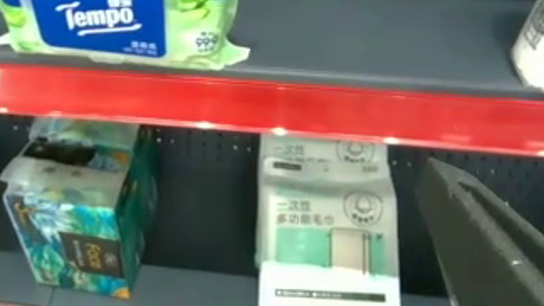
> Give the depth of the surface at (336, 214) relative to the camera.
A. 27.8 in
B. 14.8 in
A.
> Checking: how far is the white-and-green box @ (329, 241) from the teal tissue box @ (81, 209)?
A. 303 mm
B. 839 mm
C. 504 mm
A.
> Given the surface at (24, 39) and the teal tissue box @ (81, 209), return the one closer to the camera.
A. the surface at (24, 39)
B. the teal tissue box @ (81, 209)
A.
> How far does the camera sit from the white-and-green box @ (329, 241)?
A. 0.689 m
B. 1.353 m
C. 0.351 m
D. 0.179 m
A.
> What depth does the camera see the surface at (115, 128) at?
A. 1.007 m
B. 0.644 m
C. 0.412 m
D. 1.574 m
B.
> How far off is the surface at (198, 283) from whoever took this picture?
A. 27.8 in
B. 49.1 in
A.
